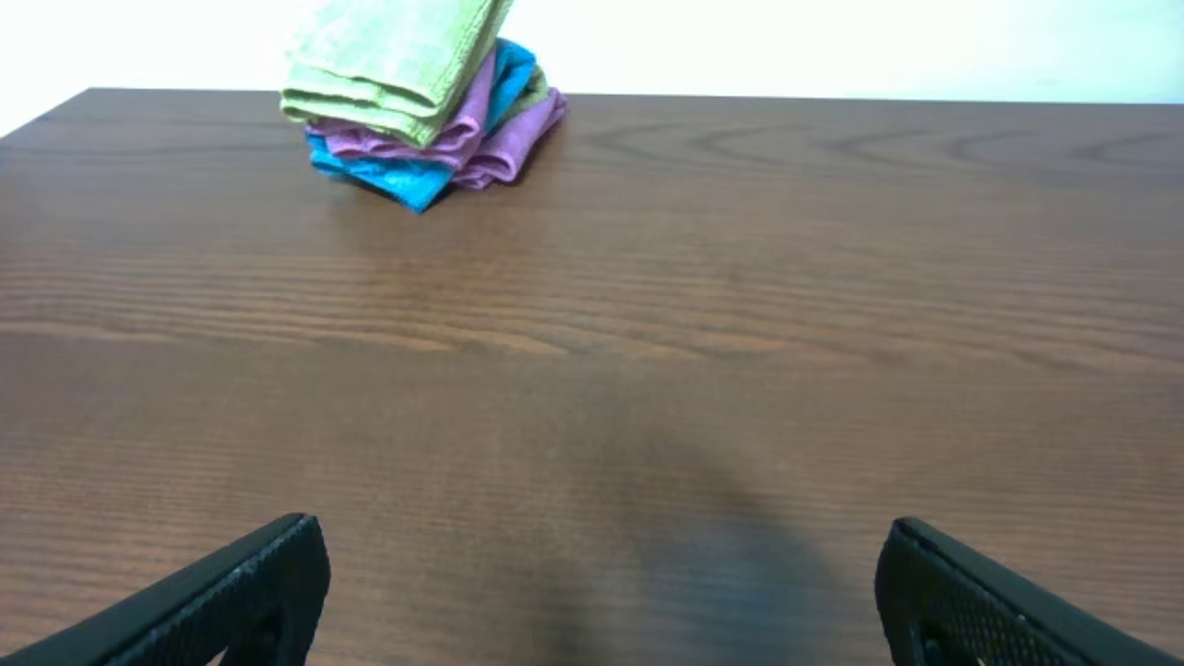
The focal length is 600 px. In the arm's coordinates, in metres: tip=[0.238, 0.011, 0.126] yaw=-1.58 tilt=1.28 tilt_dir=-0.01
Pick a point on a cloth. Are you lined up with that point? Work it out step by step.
Cloth: at (389, 54)
Where the gripper would land if lowered vertically: below the image
Error right in the image ≈ -0.126 m
Error up in the image ≈ 0.331 m
Image right, in the arm's axes = (cos(yaw), sin(yaw)) = (cos(-1.58), sin(-1.58)) = (-0.009, -1.000)
Image up, in the arm's axes = (-sin(yaw), cos(yaw)) = (1.000, -0.009)
Move = error right * image right + error up * image up = -0.126 * (-0.009, -1.000) + 0.331 * (1.000, -0.009) = (0.332, 0.123) m
Target = tip + move = (0.238, 0.011) + (0.332, 0.123) = (0.570, 0.134) m
Length of the move = sqrt(0.332^2 + 0.123^2) = 0.354 m
Lined up (within 0.02 m)? 0.354 >= 0.02, so no
